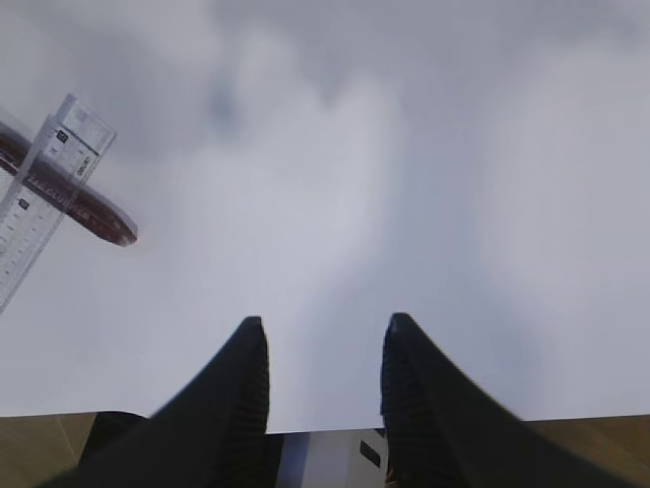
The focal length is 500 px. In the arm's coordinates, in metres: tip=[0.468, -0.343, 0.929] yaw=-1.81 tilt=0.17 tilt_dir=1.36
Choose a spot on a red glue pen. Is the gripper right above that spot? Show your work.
Red glue pen: pixel (96, 216)
Spot straight below the gripper: (363, 164)
Gap right in the picture ≈ -0.136 m
Gap up in the picture ≈ -0.031 m
Picture right, in the arm's axes = (cos(yaw), sin(yaw)) = (cos(-1.81), sin(-1.81)) = (-0.237, -0.972)
Picture up, in the arm's axes = (-sin(yaw), cos(yaw)) = (0.972, -0.237)
Move = gap right * picture right + gap up * picture up = -0.136 * (-0.237, -0.972) + (-0.031) * (0.972, -0.237) = (0.002, 0.140) m
Target = tip + move = (0.468, -0.343) + (0.002, 0.140) = (0.470, -0.203) m
Length of the move = sqrt(0.002^2 + 0.140^2) = 0.140 m
Lined up (within 0.02 m)? 0.140 >= 0.02, so no
